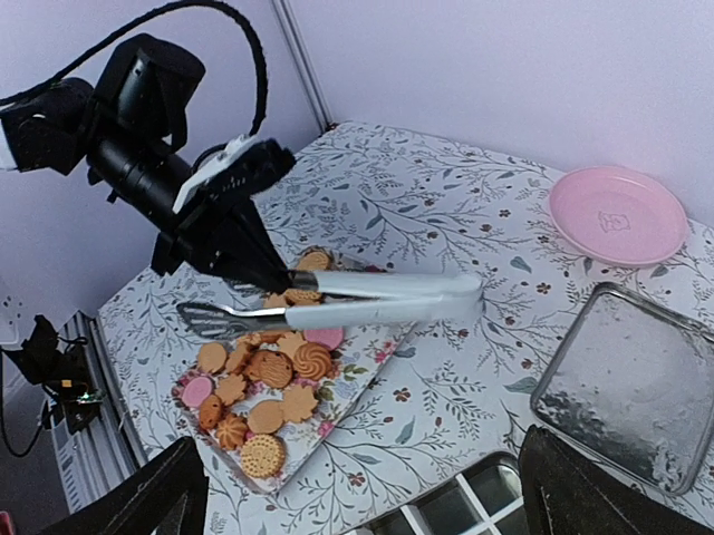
the spot at pixel (413,414) camera distance (cm):
35
real distance the spot at pixel (413,414) to the spot at pixel (136,417) (cm):
37
the spot at pixel (30,180)-the spot at pixel (136,64) closer to camera:
spot at pixel (136,64)
the spot at pixel (136,417) vs the spot at pixel (307,464) nearer:
spot at pixel (307,464)
the spot at pixel (275,435) depth value (cm):
36
the spot at pixel (341,118) depth from viewpoint (cm):
88
Euclidean distance the spot at pixel (136,64) to the spot at pixel (30,180) (cm):
54
